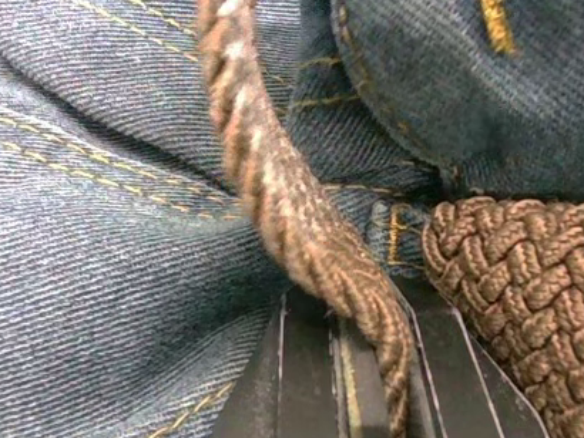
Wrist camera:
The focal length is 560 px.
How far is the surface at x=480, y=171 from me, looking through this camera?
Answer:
8.2 centimetres
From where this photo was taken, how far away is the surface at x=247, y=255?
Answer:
9.0 centimetres
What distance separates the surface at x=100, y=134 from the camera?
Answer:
10.2 centimetres
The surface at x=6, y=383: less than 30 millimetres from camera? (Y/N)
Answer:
N
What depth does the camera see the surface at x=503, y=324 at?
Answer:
6.9 centimetres
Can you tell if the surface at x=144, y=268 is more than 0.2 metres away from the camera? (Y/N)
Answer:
N
